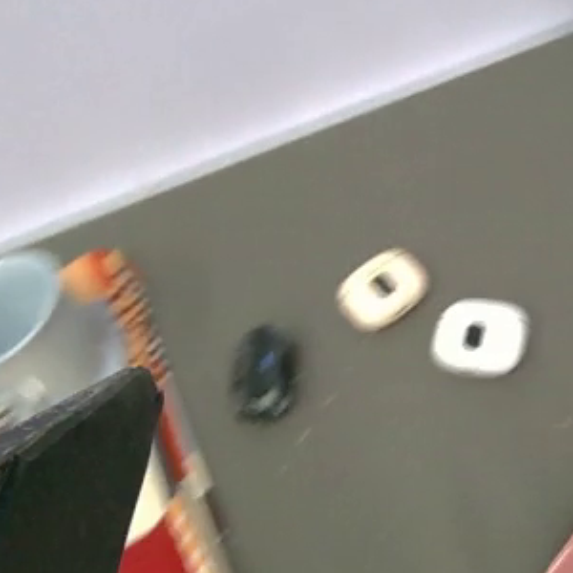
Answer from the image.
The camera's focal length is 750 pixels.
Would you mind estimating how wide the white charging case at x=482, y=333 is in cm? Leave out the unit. 5.5
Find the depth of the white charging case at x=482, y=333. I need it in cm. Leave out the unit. 44.5
